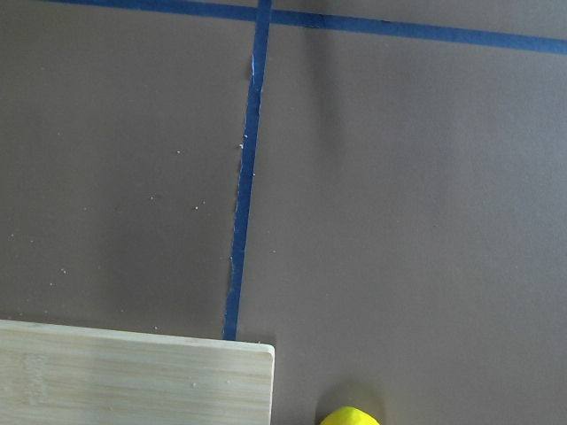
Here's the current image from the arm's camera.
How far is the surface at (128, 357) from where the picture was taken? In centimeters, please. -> 29.7
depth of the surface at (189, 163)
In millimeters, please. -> 304
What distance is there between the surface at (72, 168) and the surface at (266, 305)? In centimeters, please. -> 17.8
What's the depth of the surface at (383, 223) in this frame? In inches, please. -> 11.9
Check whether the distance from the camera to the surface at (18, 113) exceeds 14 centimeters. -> Yes.
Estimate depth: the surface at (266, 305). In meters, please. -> 0.307
